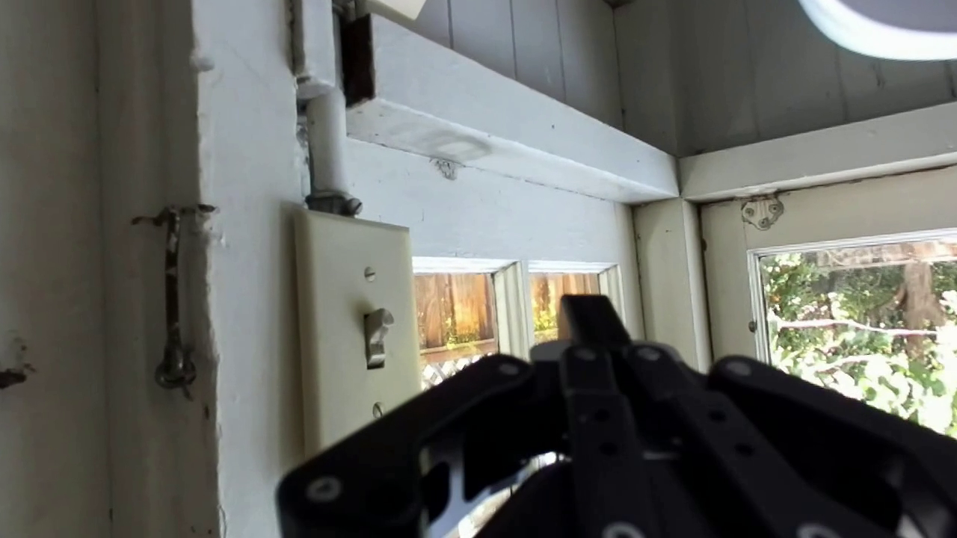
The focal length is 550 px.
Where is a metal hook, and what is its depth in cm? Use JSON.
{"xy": [172, 299], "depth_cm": 20.0}
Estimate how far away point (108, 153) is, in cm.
22.4
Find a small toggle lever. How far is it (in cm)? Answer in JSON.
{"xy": [377, 335], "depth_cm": 23.9}
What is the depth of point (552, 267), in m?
0.487
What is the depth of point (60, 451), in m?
0.208
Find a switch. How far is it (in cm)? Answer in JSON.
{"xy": [341, 261], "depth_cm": 23.5}
